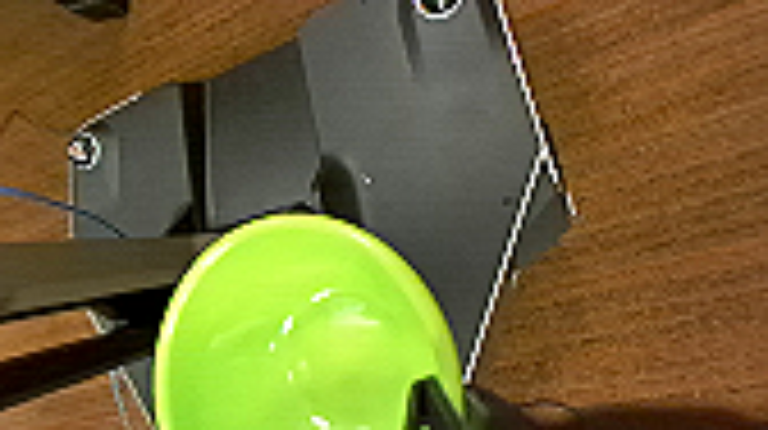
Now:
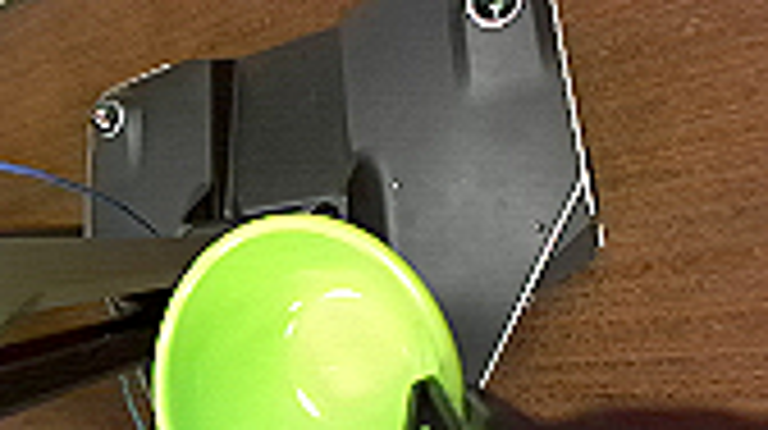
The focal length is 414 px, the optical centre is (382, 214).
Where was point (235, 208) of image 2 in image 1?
[217, 223]
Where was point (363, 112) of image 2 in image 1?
[328, 113]
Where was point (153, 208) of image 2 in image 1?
[137, 232]
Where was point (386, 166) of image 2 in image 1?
[355, 164]
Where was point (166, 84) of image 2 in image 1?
[139, 112]
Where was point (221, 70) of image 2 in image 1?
[191, 94]
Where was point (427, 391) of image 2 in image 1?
on the gripper
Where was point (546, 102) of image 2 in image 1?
[498, 83]
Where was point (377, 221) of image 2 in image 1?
[354, 217]
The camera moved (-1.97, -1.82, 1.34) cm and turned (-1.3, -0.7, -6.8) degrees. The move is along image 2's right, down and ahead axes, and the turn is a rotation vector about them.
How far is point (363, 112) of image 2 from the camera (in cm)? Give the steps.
In image 1: (328, 113)
Lens distortion: small
Corrected for the turn = (328, 113) rotated by (1.3, 0.7, 6.8) degrees = (346, 98)
Parallax in x = 346 - 363 = -17 px
Pixels from centre = 346 - 382 = -36 px
Depth = (focal length · move right - pixels from centre · move ahead) / parallax = (414 · (-1.97) - (-36) · 1.34) / (-17) = (-815.58 - (-48.24)) / (-17) = -767.34 / (-17) = 45.1 cm
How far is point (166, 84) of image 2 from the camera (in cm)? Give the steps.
In image 1: (139, 112)
Lens distortion: small
Corrected for the turn = (139, 112) rotated by (1.3, 0.7, 6.8) degrees = (158, 75)
Parallax in y = 75 - 84 = -9 px, too small to triangulate
Depth ≈ 57.2 cm
